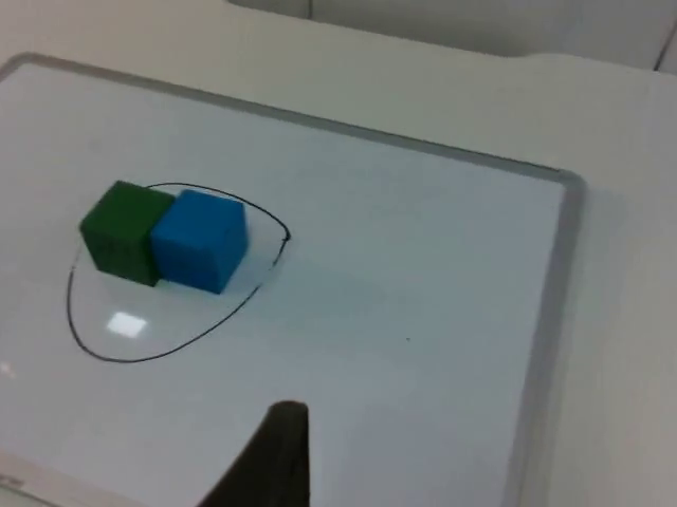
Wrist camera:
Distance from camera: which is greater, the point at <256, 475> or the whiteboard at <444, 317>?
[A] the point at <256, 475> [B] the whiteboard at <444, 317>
[B] the whiteboard at <444, 317>

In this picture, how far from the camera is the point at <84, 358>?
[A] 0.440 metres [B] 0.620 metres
[A] 0.440 metres

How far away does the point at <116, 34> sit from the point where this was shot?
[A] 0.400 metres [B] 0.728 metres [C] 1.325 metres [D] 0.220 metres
[B] 0.728 metres

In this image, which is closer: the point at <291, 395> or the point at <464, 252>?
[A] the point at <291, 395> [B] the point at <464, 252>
[A] the point at <291, 395>

